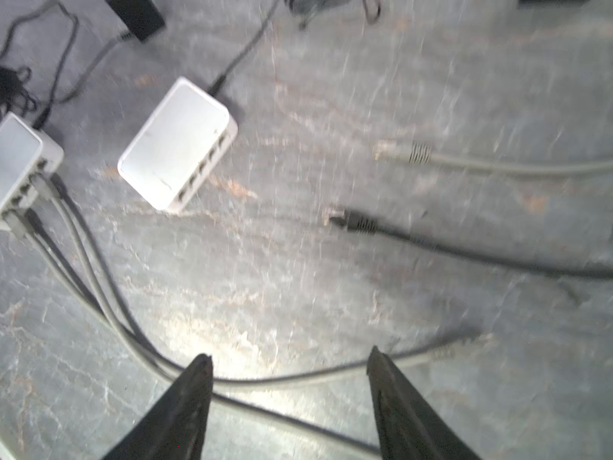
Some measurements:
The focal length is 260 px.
How far away from the viewer does the spot at pixel x=301, y=404 sit?
[A] 8 in
[B] 5 in
A

Tell me the distance from the viewpoint to the spot at pixel x=163, y=55.
[A] 11 in
[B] 21 in
A

How far is the spot at pixel x=404, y=344 from where the picture was taken?
[A] 4 in
[B] 8 in
B

